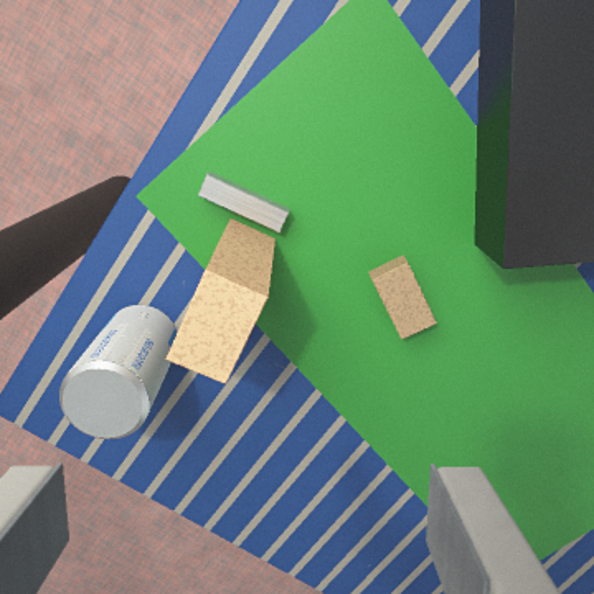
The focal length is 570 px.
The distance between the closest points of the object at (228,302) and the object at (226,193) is 1.1 centimetres.
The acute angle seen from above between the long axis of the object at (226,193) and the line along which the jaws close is 25°.
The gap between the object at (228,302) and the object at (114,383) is 4.3 centimetres.
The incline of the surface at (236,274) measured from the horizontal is 89°.
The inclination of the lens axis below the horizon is 70°.
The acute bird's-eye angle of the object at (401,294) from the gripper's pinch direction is 62°.
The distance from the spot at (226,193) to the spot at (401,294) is 17.1 centimetres.
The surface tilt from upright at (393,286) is 90°.
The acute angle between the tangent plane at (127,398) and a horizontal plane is 0°.
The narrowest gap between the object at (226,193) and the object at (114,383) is 11.5 centimetres.
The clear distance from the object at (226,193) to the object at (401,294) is 8.8 centimetres.
